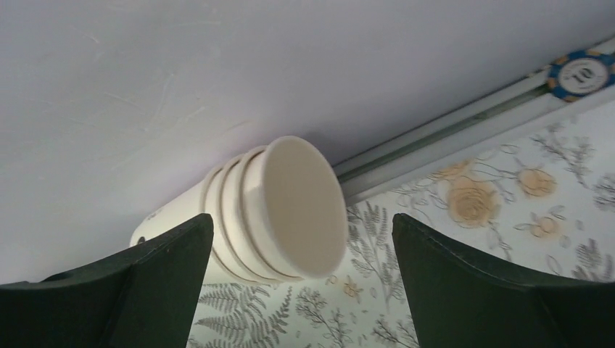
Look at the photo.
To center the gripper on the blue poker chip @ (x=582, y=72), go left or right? right
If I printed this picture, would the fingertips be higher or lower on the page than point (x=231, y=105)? lower
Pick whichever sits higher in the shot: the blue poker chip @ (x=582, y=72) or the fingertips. the blue poker chip @ (x=582, y=72)
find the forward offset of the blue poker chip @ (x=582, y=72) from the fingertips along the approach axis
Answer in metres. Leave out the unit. 0.121
